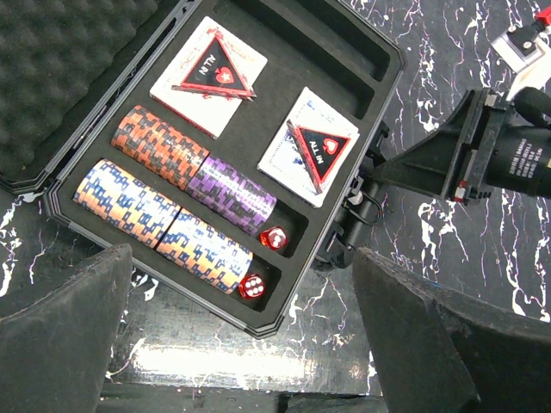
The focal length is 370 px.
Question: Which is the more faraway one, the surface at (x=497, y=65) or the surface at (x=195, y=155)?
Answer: The surface at (x=497, y=65)

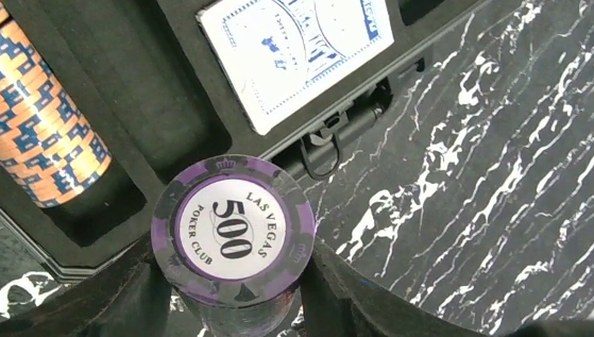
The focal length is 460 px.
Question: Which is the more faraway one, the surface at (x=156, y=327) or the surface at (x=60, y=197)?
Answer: The surface at (x=60, y=197)

